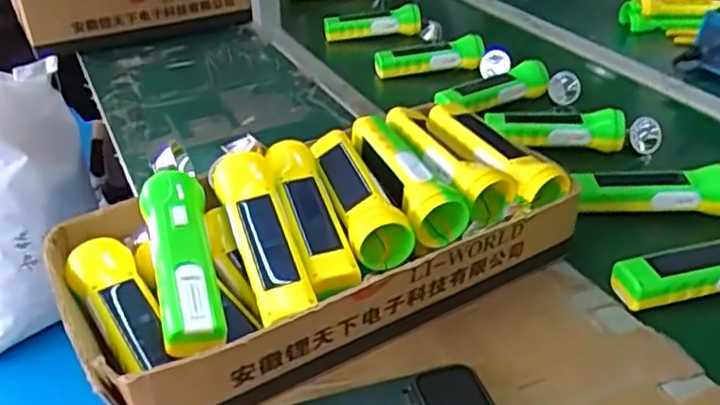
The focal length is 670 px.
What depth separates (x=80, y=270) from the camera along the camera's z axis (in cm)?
51.4

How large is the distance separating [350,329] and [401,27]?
79.8cm

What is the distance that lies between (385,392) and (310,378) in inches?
2.28

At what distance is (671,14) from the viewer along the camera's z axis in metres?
1.171

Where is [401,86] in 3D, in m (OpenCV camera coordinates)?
(0.065, -0.183, 1.056)

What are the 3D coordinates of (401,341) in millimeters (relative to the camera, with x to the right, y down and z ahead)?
(33, 113, 543)

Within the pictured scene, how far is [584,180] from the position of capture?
0.697 m

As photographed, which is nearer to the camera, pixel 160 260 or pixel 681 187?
pixel 160 260

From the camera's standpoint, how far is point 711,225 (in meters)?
0.695

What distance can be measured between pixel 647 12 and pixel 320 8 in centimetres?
68.8

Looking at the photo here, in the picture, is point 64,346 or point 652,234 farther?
point 64,346

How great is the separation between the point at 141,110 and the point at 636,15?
846 mm

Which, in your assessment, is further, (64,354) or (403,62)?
(64,354)

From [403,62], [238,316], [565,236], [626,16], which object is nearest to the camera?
[238,316]

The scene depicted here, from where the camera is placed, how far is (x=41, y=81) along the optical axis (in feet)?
4.712

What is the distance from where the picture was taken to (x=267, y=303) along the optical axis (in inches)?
18.72

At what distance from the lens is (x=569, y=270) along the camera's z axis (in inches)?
24.18

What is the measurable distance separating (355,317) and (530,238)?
17.5cm

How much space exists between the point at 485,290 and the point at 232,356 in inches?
9.44

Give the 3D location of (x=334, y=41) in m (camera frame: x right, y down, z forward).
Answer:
(-0.044, -0.286, 1.185)

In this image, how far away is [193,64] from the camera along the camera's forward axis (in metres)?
1.070

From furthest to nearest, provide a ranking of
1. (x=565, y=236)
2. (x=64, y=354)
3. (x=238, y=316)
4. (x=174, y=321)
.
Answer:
(x=64, y=354) > (x=565, y=236) > (x=238, y=316) > (x=174, y=321)

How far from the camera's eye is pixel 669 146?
3.716 ft
